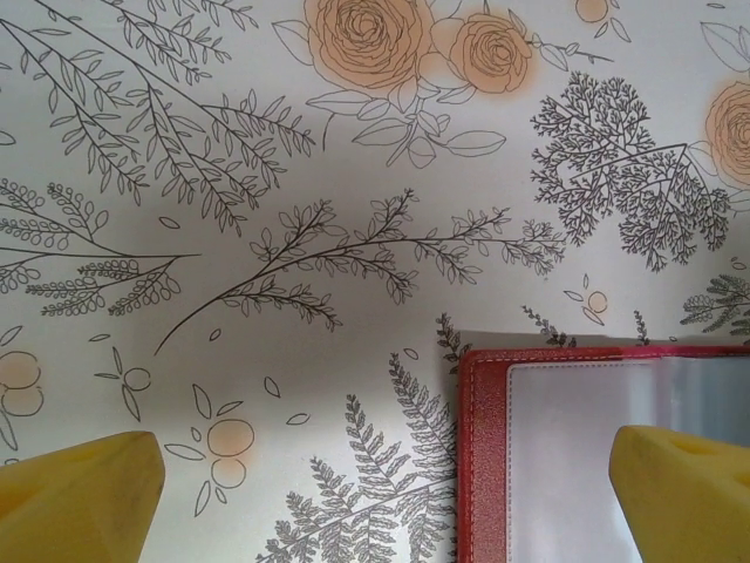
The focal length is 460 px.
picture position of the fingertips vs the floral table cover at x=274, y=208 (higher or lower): Lower
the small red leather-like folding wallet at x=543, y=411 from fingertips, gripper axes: 0.052 metres to the right, 0.032 metres down, 0.047 metres forward
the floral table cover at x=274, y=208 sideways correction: 0.033 metres to the left
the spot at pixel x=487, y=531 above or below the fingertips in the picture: Below
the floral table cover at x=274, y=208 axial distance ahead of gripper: 0.060 metres
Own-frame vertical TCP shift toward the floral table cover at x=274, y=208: Up
